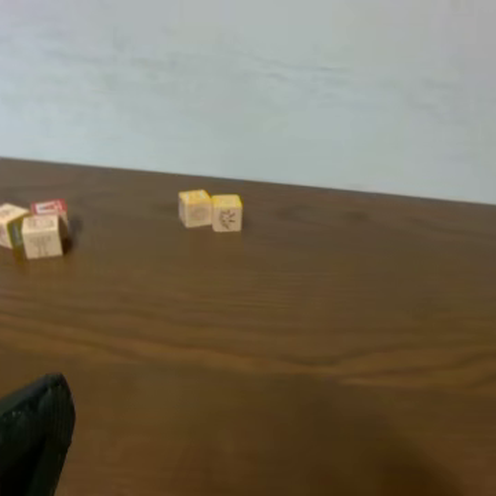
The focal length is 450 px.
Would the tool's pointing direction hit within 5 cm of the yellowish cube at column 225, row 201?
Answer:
No.
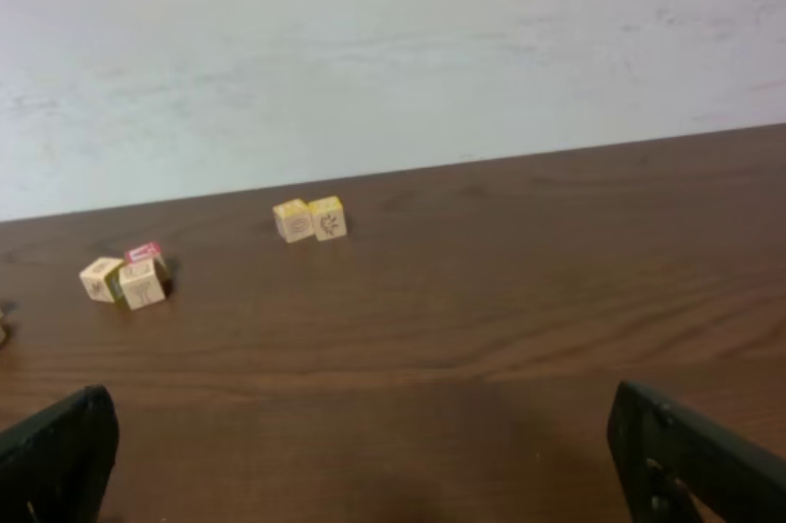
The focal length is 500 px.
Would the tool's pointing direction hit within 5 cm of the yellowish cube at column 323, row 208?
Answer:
No.
